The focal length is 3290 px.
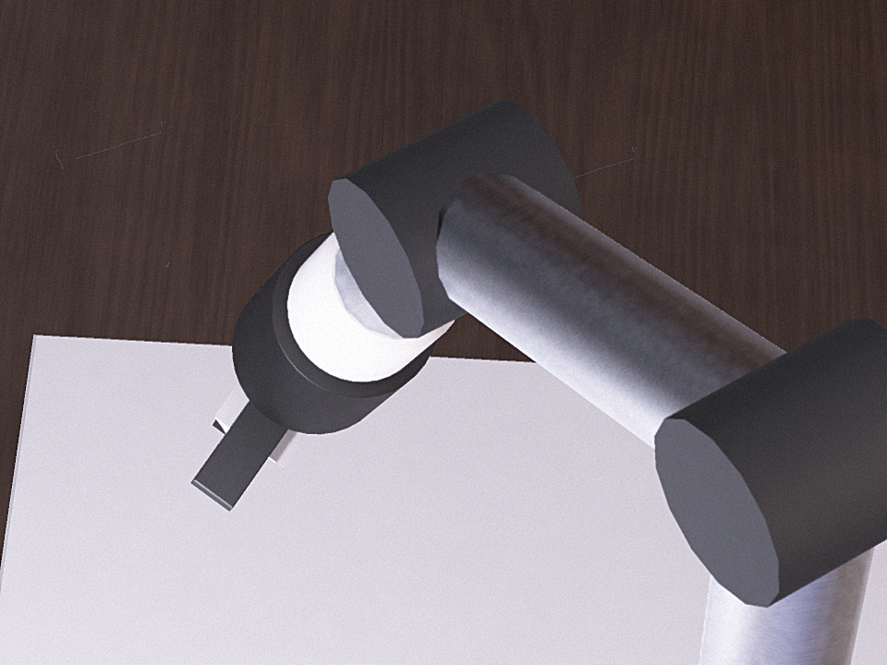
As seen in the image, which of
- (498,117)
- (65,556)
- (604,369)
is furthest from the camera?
(65,556)

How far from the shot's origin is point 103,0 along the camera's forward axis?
9.185 ft

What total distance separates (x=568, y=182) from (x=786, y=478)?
0.205m

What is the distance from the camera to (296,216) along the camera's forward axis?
8.773 feet

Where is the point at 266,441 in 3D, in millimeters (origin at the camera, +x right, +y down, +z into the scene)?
(-64, 39, 1186)

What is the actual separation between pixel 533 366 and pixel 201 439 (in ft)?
0.568

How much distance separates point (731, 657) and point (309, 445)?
0.740 m

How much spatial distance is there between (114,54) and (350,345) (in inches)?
67.04

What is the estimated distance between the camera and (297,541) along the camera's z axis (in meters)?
1.608

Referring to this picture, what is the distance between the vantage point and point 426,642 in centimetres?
157.8

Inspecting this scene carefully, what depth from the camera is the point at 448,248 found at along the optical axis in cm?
99.2

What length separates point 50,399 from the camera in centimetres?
165.1

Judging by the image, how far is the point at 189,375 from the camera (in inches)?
65.43

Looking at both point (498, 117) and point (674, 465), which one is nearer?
point (674, 465)

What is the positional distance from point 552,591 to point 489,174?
2.020 ft

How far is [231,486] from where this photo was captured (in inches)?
46.39

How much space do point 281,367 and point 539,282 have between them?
8.36 inches

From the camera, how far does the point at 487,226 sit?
0.980 m

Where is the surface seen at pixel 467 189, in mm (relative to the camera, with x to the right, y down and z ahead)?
(7, -43, 999)

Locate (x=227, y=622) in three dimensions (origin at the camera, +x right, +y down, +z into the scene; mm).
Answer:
(-104, 139, 1581)

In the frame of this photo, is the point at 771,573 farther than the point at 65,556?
No

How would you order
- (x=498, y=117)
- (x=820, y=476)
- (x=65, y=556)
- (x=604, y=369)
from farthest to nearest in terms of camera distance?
(x=65, y=556) → (x=498, y=117) → (x=604, y=369) → (x=820, y=476)

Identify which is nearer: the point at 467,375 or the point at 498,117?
the point at 498,117
